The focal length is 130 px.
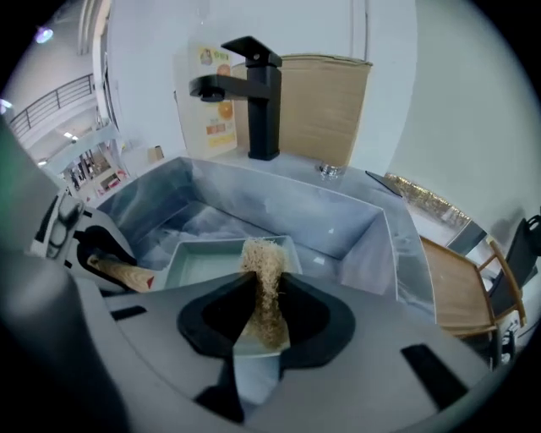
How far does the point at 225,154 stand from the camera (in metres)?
0.243

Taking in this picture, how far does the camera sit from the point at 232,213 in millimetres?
295

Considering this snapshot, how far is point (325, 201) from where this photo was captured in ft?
0.534

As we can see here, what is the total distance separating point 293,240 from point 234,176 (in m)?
0.164

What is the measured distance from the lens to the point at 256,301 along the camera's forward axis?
96 millimetres

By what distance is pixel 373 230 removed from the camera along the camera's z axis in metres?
0.136

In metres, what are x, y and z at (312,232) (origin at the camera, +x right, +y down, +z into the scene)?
(0.069, 0.033, 0.208)

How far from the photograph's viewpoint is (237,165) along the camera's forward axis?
0.663 ft

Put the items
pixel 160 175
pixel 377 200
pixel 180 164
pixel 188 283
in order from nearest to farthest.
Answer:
pixel 377 200 → pixel 188 283 → pixel 160 175 → pixel 180 164

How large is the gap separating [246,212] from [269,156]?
0.401 feet

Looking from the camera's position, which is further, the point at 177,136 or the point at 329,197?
the point at 177,136

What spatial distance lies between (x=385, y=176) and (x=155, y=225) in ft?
1.804

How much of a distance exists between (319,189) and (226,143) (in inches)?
8.23

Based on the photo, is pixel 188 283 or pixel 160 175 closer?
pixel 188 283

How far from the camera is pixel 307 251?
0.770 ft

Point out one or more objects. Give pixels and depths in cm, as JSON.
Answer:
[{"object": "scrubber", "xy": [265, 283], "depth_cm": 9.2}]

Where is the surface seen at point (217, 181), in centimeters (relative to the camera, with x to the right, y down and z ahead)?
(-10.9, -6.3, 24.6)

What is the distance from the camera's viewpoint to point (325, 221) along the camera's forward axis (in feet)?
0.599
